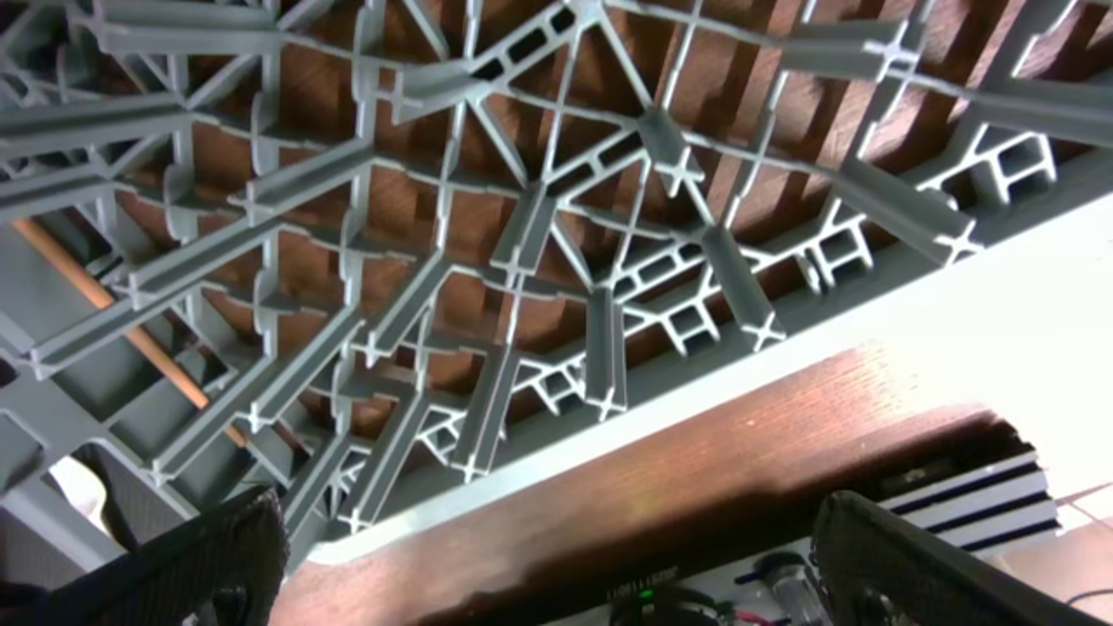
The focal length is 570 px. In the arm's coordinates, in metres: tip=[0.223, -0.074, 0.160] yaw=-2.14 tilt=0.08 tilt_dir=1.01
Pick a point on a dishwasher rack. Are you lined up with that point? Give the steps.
Dishwasher rack: pixel (592, 348)
Going straight down, the gripper lands at: (583, 237)
Offset right in the image: about 0.006 m
Offset up in the image: about -0.027 m
Image right, in the arm's axes = (cos(yaw), sin(yaw)) = (cos(-2.14), sin(-2.14)) = (-0.539, -0.842)
Image up, in the arm's axes = (-sin(yaw), cos(yaw)) = (0.842, -0.539)
Move = offset right * image right + offset up * image up = 0.006 * (-0.539, -0.842) + (-0.027) * (0.842, -0.539) = (-0.026, 0.010) m
New position = tip + move = (0.223, -0.074) + (-0.026, 0.010) = (0.197, -0.064) m
Length of the move = sqrt((-0.026)^2 + 0.010^2) = 0.028 m
Lined up (within 0.02 m)? 0.028 >= 0.02, so no
